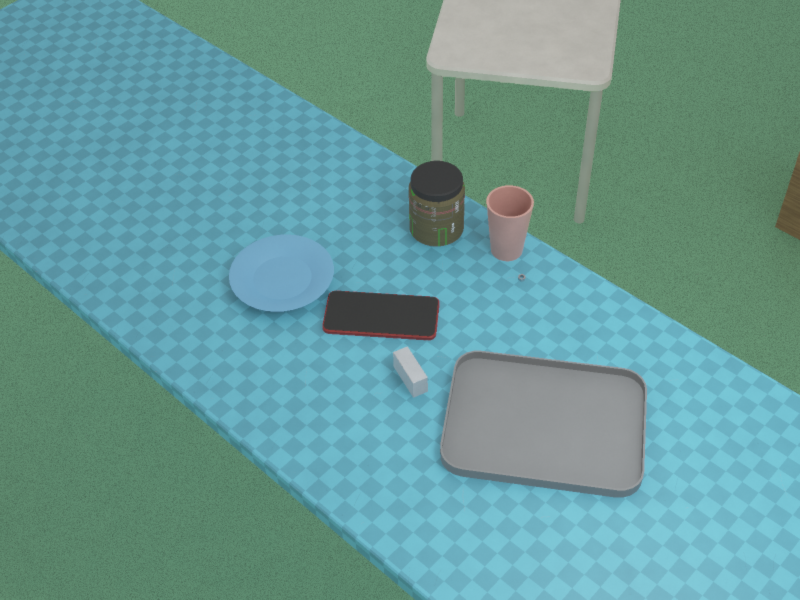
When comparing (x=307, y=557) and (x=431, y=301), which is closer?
(x=431, y=301)

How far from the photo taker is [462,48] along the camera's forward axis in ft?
8.690

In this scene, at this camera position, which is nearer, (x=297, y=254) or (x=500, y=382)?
(x=500, y=382)

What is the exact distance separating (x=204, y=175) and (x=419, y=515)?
0.690 meters

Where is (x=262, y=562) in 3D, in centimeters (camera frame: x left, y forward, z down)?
(28.3, 226.8, 54.0)

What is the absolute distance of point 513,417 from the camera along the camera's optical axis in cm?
139.8

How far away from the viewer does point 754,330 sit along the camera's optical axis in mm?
2644

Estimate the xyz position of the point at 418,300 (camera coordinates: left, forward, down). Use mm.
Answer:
(-26, 1526, 1)

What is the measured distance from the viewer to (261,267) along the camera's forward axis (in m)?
1.580

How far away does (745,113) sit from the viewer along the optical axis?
3177 millimetres

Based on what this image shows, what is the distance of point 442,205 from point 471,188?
1.473 metres

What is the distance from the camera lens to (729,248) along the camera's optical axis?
111.20 inches

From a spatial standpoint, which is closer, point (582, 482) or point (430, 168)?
point (582, 482)

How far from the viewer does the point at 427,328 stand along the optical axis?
4.895 feet

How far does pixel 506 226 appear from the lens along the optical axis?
1519mm

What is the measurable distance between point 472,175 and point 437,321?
5.181 feet

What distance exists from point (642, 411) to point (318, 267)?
0.494 m
